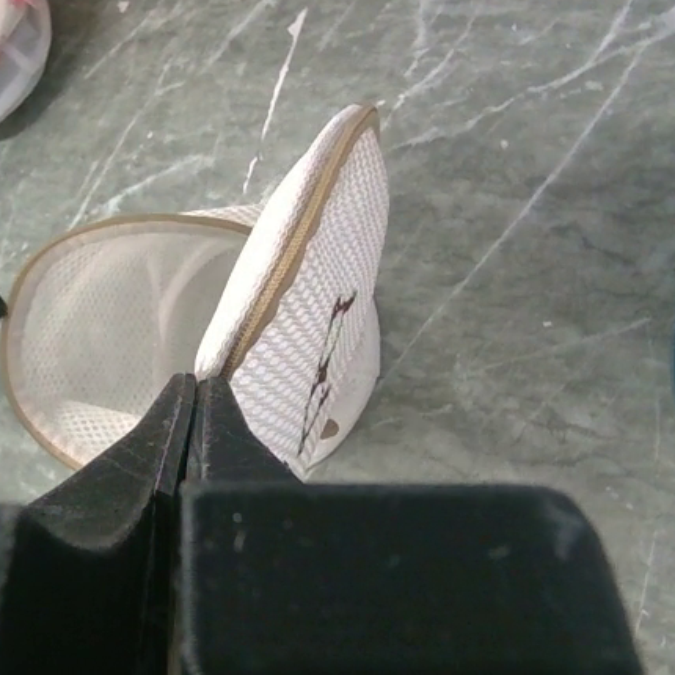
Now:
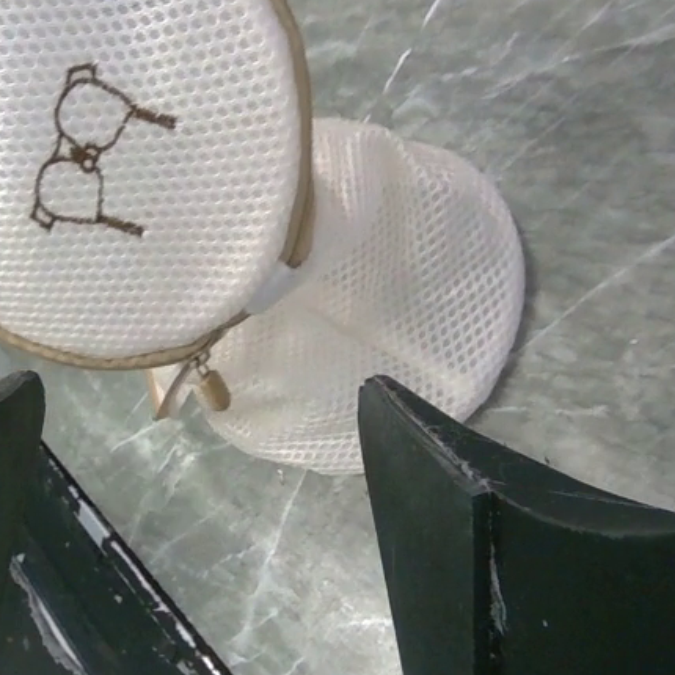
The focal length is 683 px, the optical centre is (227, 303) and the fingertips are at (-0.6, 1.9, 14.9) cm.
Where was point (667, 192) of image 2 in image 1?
[457, 247]
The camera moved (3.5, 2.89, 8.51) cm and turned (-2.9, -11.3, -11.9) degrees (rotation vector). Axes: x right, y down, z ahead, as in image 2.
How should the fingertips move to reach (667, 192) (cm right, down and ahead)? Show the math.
Same point in image 1: (457, 247)
Lens distortion: small
With the camera's turn undone = (457, 247) rotated by (2.9, 11.3, 11.9) degrees = (632, 274)
Disparity in y = 274 - 192 = 82 px
Pixels from centre = 274 - 303 = -29 px
Depth = (focal length * move down - pixels from centre * move ahead) / disparity = (683 * 2.89 - (-29) * 8.51) / 82 = (1973.87 - (-246.79)) / 82 = 2220.66 / 82 = 27.1 cm
Right of the camera: about 17.7 cm
Down from the camera: about -4.4 cm
From the fingertips = (right, down, depth) - fingertips = (17.7, -4.4, 27.1) - (-0.6, 1.9, 14.9) = (18.3, -6.3, 12.2) cm
Between the fingers? no
